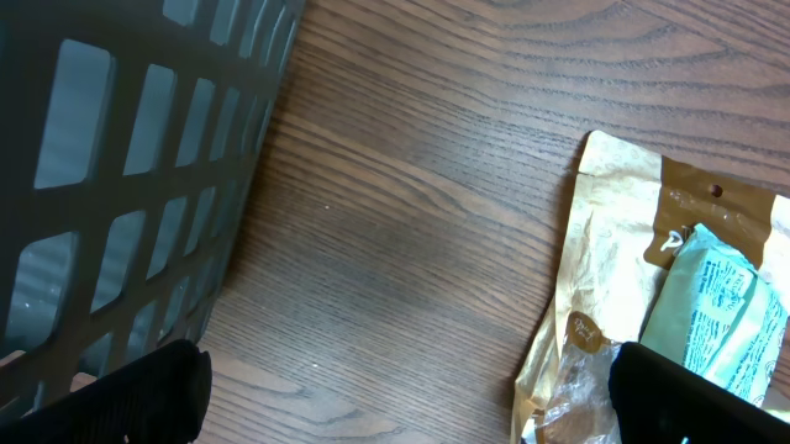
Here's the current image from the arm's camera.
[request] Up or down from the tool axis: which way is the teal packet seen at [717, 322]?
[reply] down
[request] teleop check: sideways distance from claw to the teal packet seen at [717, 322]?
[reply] right 15.6 centimeters
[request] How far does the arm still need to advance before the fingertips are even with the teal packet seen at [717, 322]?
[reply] 8.0 centimeters
